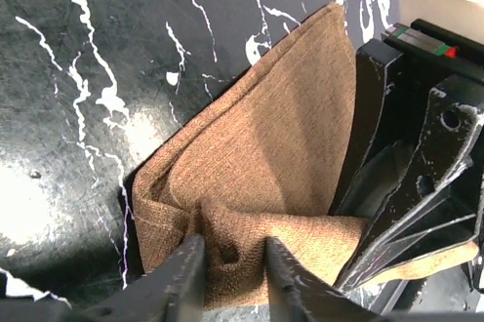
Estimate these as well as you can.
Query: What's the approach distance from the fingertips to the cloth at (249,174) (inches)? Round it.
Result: Approx. 2 in.
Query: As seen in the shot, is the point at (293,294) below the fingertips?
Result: Yes.
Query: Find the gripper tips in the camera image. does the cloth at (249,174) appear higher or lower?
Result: Higher.
